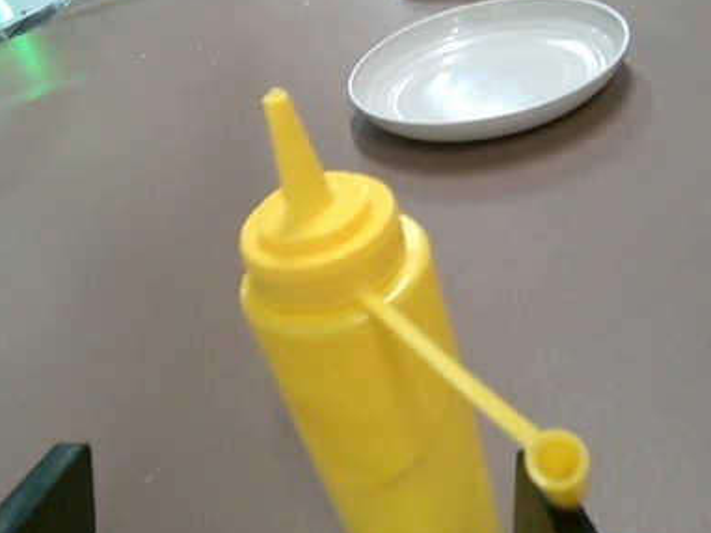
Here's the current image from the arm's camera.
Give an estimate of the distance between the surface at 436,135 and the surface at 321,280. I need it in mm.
308 mm
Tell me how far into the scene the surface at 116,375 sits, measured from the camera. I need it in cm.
37.7 cm
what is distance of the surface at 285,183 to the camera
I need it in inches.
6.3 in
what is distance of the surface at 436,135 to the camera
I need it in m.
0.444 m
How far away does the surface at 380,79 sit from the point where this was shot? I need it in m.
0.546 m
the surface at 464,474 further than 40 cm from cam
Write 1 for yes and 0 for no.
0
